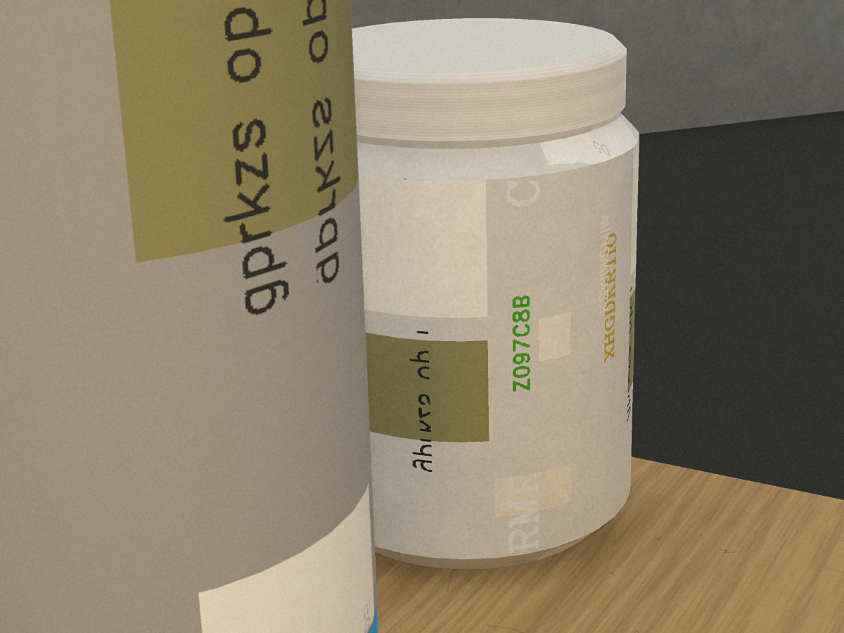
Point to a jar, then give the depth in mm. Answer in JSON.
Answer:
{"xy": [496, 285], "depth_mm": 282}

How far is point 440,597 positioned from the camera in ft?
0.985

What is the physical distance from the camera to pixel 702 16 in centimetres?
397.9

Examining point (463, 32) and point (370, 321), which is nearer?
point (370, 321)

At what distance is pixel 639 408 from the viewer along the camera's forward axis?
227.0 cm

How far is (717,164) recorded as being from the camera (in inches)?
145.31

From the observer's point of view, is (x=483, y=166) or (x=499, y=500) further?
(x=499, y=500)

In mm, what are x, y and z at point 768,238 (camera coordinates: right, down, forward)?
(745, -169, 3090)

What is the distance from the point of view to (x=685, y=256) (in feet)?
9.802

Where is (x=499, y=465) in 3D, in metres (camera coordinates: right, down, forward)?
(0.016, 0.031, 0.296)

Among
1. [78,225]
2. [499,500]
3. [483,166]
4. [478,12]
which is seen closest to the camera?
[78,225]

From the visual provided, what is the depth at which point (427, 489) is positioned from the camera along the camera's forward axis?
298 millimetres

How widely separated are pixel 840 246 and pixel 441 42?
112.50 inches

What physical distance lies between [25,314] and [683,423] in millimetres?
2104

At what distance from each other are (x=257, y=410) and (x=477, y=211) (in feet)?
0.342

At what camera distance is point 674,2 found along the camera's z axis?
3.936m

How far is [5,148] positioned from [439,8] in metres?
3.639

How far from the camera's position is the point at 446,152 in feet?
0.909
